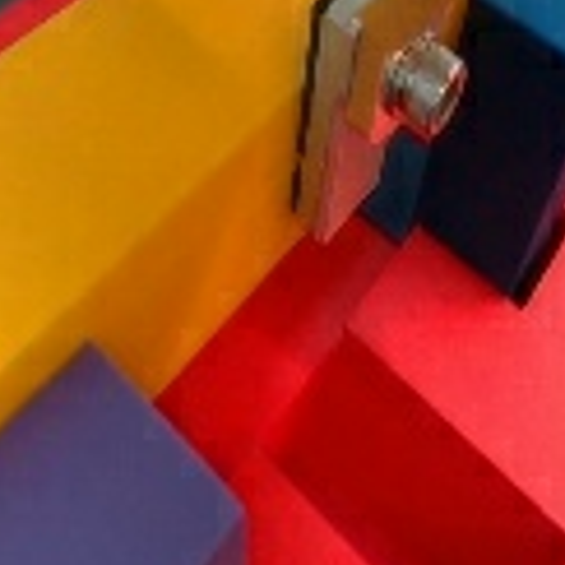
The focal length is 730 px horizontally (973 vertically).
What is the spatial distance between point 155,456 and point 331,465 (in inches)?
4.82

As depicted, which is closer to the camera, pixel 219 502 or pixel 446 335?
pixel 219 502

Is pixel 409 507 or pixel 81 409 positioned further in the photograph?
pixel 409 507

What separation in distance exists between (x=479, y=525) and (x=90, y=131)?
0.122m

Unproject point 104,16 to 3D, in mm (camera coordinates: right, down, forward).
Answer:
(-30, -34, 119)

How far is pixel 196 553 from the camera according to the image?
0.083 m

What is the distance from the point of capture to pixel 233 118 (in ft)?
0.369

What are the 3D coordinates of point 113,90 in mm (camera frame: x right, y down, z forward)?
(-27, -23, 111)

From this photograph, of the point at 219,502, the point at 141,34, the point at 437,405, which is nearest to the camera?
the point at 219,502

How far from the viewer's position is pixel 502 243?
0.606 ft

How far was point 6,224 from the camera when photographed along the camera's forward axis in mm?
96

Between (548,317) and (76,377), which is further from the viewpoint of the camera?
(548,317)

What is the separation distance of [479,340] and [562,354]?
20 mm

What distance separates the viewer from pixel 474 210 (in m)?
0.186

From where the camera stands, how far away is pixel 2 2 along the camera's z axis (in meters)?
0.312

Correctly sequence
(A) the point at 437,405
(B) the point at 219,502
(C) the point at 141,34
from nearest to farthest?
1. (B) the point at 219,502
2. (C) the point at 141,34
3. (A) the point at 437,405

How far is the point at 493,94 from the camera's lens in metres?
0.167

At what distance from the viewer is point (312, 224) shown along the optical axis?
13.4 cm

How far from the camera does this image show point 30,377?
3.60 inches

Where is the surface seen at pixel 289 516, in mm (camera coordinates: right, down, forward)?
(1, 37, 157)

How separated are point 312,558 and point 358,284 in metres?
0.066

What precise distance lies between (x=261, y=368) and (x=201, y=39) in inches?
3.18

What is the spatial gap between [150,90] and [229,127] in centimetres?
1.3
